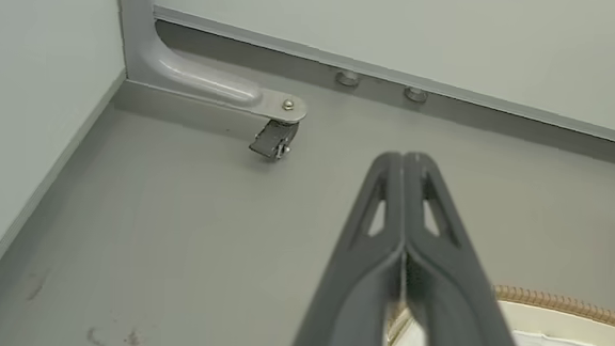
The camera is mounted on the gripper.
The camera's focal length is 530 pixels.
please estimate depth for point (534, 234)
Approximately 66.9 centimeters
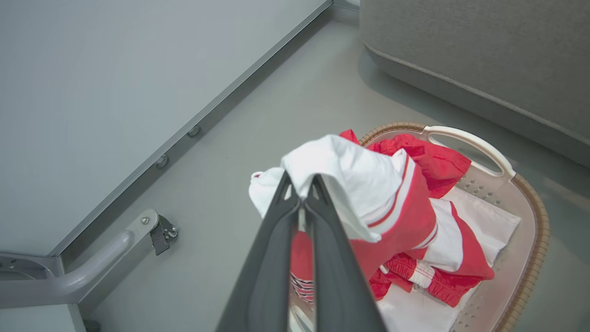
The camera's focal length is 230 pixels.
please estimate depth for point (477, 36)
Approximately 29.4 centimeters
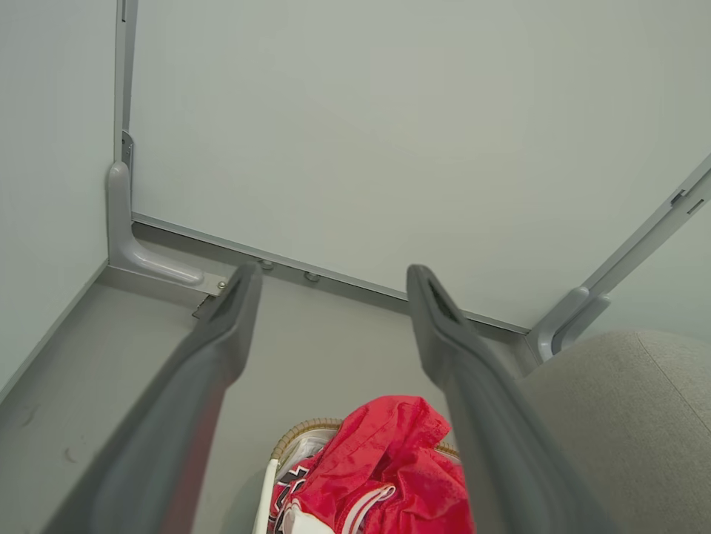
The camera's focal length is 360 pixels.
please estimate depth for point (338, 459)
Approximately 40.5 centimeters
